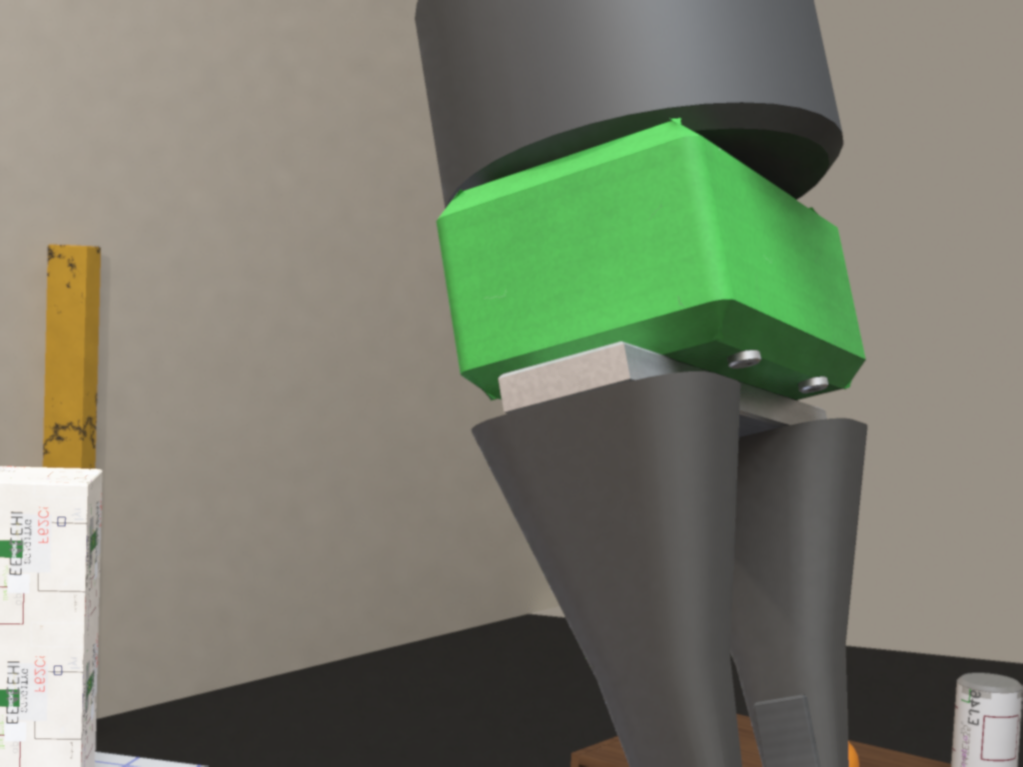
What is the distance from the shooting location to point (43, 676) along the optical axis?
2.915 feet

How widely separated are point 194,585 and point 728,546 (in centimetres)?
411.6

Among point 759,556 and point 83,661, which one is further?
point 83,661

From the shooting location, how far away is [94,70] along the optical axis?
151.61 inches

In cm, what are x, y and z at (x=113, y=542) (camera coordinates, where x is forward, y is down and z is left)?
(401.3, 38.8, 96.9)

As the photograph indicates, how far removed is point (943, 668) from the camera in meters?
4.919

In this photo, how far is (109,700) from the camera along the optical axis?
404.4cm

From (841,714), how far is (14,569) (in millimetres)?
683

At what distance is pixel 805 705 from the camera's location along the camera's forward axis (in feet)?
0.904

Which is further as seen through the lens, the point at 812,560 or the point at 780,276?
the point at 812,560

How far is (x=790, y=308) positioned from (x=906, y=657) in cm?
499.1

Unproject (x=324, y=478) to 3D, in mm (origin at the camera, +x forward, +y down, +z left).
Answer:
(4586, 265, 521)

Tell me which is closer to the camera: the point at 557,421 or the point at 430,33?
the point at 557,421

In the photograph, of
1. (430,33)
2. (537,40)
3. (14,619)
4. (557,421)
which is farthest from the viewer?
(14,619)

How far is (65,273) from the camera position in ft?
12.406

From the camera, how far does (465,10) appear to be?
0.867 feet

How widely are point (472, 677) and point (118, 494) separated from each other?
114.9 cm

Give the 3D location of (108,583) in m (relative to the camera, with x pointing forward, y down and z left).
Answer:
(4.011, 0.487, 0.980)

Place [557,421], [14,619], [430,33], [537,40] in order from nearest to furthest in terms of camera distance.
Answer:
1. [557,421]
2. [537,40]
3. [430,33]
4. [14,619]

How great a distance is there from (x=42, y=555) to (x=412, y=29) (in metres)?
3.993

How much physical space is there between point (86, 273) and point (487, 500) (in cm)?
178.7

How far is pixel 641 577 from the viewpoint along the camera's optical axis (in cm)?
22.9

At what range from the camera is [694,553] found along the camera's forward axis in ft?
0.750
